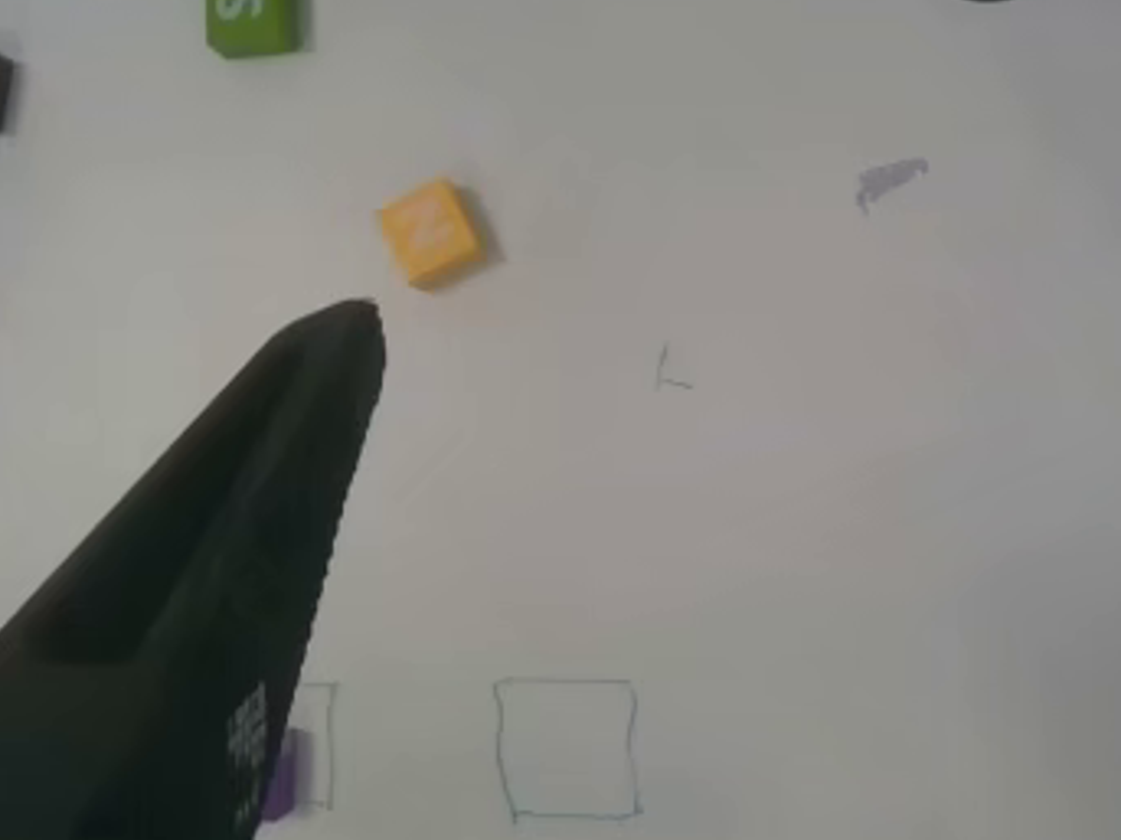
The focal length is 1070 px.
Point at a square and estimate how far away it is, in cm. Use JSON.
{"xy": [570, 717], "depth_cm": 37.5}
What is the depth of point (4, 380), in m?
0.401
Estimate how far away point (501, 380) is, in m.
0.388
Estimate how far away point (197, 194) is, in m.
0.403
